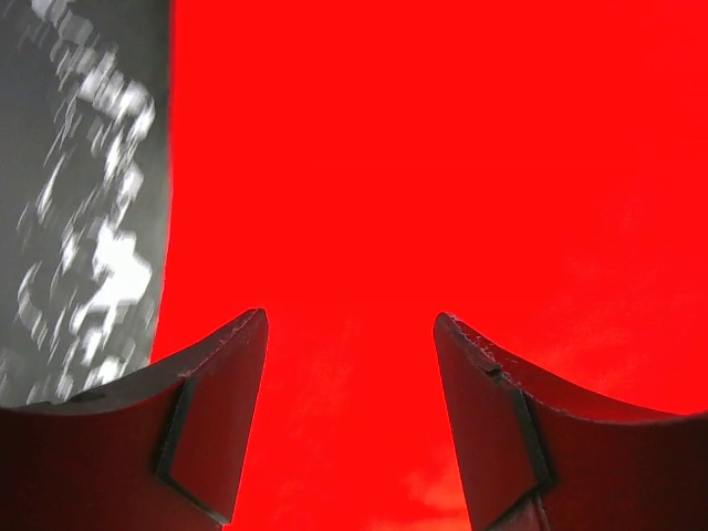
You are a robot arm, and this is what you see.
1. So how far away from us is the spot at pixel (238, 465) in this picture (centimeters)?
About 11.6 cm.
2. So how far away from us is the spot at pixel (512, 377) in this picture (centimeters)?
About 8.9 cm.
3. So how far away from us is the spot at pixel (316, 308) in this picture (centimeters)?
About 22.6 cm.
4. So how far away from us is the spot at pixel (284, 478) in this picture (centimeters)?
About 26.6 cm.
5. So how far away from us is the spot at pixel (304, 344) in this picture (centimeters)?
About 23.4 cm.
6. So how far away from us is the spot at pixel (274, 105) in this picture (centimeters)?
About 19.0 cm.
